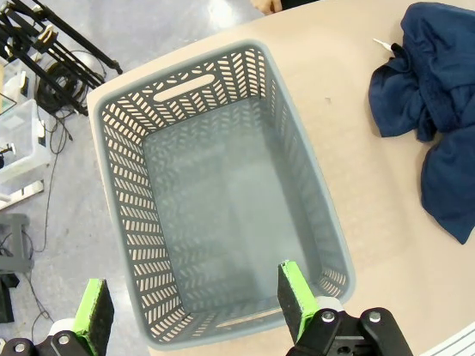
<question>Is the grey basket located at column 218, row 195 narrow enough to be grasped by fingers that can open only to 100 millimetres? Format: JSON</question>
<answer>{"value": false}</answer>
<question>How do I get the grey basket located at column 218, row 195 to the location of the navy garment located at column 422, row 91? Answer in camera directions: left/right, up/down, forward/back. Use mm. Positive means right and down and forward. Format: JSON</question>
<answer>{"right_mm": 291, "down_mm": -148, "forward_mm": -84}</answer>
